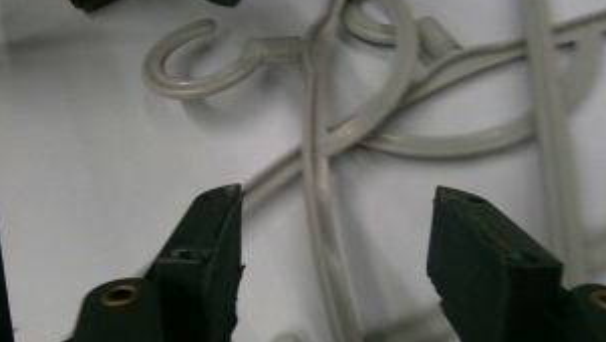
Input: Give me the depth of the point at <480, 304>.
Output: 0.080 m
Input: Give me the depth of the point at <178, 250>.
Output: 0.074 m
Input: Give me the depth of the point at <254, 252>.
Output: 0.179 m
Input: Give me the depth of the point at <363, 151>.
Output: 0.194 m
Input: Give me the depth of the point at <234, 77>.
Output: 0.229 m
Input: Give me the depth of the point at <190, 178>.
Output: 0.206 m
